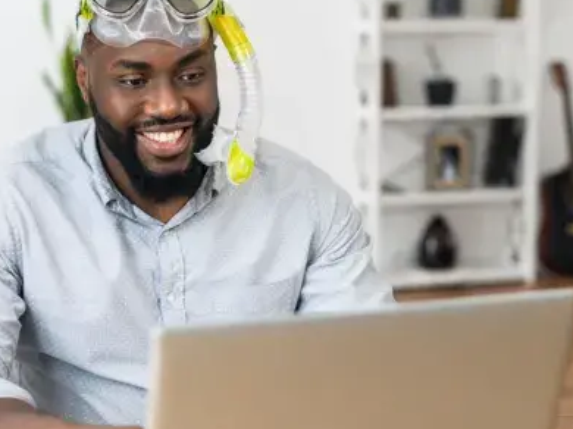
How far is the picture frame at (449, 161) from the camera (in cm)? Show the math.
Edges: (449, 125), (449, 189)
Real span ≈ 27.9 cm
Apparent span = 189 - 125 = 64 px
Focal length ≈ 1290 px
Distance from the camera = focal length * real span / apparent span = 1290 * 27.9 / 64 = 562.4 cm
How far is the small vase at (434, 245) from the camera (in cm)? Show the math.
Edges: (437, 214), (437, 269)
Real span ≈ 23.8 cm
Apparent span = 269 - 214 = 55 px
Distance from the camera = focal length * real span / apparent span = 1290 * 23.8 / 55 = 558.2 cm
